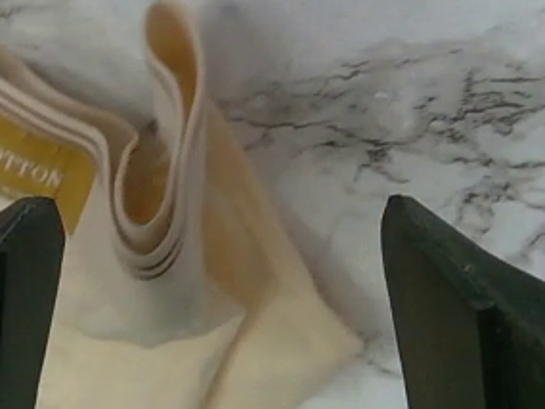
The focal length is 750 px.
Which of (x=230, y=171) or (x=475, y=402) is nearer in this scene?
(x=475, y=402)

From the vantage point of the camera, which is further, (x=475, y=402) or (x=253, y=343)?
(x=253, y=343)

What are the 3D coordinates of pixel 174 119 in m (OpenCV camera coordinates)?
(-0.028, -0.025, 0.217)

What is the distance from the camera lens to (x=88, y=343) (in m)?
0.256

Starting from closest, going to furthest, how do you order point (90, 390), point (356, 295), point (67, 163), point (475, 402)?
point (475, 402)
point (67, 163)
point (356, 295)
point (90, 390)

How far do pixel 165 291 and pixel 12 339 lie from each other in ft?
0.321

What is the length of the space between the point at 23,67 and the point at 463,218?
145 millimetres

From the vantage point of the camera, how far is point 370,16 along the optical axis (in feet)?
0.702

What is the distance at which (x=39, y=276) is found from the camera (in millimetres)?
134

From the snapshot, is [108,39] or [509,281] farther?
[108,39]

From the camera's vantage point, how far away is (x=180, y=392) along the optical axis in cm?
24.4

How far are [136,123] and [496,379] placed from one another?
173 millimetres

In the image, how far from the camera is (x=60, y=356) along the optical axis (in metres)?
0.266

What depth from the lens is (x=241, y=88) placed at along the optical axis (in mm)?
229

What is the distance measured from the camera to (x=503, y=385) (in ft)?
0.267

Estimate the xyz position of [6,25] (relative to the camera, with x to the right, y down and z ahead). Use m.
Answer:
(-0.087, -0.058, 0.238)

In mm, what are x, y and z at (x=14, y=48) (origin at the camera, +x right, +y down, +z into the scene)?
(-85, -51, 240)

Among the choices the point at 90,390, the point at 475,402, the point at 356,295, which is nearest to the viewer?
the point at 475,402

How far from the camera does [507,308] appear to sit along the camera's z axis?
9.0cm

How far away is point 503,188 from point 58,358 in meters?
0.161

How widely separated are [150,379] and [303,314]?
0.182 feet

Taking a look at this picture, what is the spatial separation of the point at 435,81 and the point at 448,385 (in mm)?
129

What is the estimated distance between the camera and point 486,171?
0.222 metres
